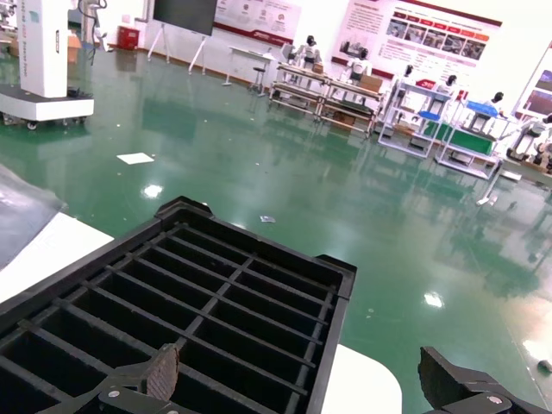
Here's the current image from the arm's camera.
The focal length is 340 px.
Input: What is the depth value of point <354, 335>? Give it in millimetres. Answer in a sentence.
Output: Measured from the camera, point <354, 335> is 1709 mm away.
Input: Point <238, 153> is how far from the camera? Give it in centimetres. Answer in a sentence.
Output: From the lens, point <238, 153> is about 356.4 cm away.
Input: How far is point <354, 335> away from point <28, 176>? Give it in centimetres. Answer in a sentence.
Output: Taking depth into account, point <354, 335> and point <28, 176> are 221.6 cm apart.
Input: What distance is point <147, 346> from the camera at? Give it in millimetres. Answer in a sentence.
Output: The estimated depth of point <147, 346> from the camera is 361 mm.
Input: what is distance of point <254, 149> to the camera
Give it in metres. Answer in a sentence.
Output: Point <254, 149> sits 3.829 m from the camera.
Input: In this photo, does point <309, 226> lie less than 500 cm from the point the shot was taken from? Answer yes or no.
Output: Yes.
